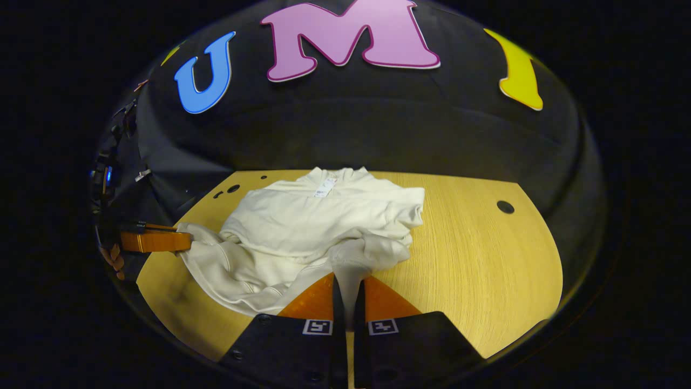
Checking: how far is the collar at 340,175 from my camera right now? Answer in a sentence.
It's 508 mm away.
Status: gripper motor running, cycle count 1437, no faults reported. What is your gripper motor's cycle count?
My gripper motor's cycle count is 1437.
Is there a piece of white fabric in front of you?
Yes, a piece of white fabric is lying in front of me.
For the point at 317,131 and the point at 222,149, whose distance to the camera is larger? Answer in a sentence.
The point at 222,149 is the more distant one.
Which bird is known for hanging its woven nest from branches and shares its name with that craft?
The weaver bird.
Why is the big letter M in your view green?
The letter M isn't green; it's pink.
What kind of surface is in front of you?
A light wood-grain tabletop.
